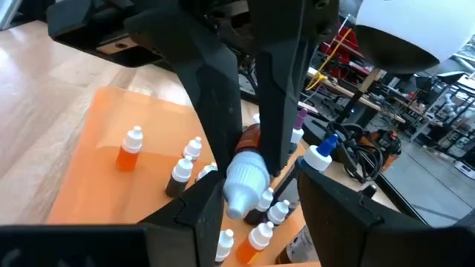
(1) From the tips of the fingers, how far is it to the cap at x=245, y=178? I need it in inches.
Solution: 0.8
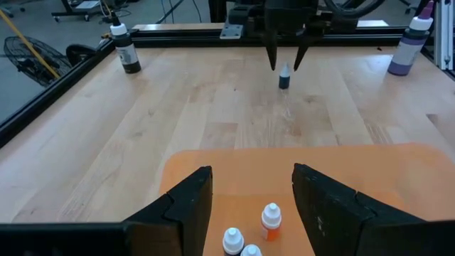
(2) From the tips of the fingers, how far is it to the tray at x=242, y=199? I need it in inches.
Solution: 6.2
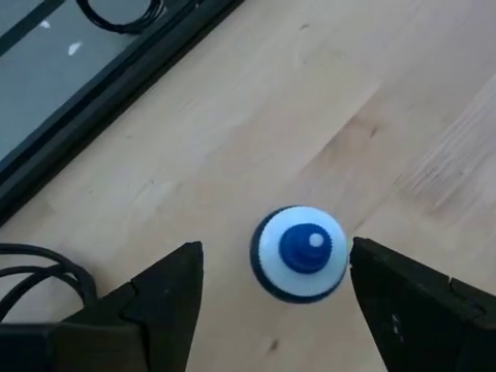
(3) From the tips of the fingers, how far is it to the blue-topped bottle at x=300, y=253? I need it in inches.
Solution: 0.6
